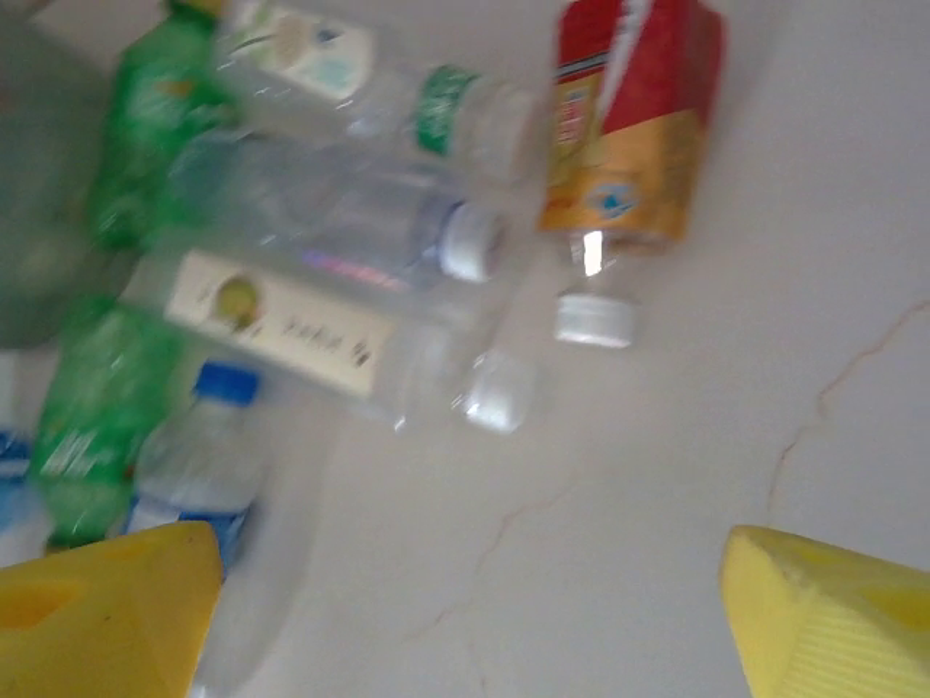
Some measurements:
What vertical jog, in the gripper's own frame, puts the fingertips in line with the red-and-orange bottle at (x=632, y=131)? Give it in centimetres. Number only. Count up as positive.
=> 5.1
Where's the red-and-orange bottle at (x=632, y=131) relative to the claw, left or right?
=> right
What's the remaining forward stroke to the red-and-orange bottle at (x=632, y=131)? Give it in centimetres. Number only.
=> 14.5
